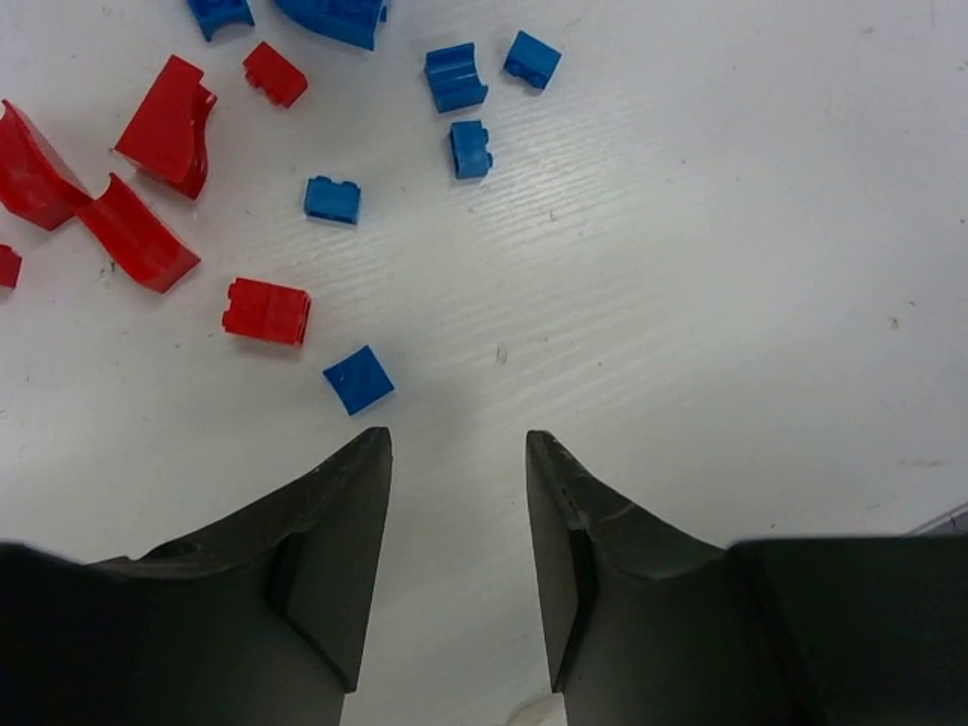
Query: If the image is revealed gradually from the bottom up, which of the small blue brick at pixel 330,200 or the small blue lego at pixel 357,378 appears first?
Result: the small blue lego
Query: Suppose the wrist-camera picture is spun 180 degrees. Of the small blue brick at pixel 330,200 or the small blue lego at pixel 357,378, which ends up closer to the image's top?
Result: the small blue lego
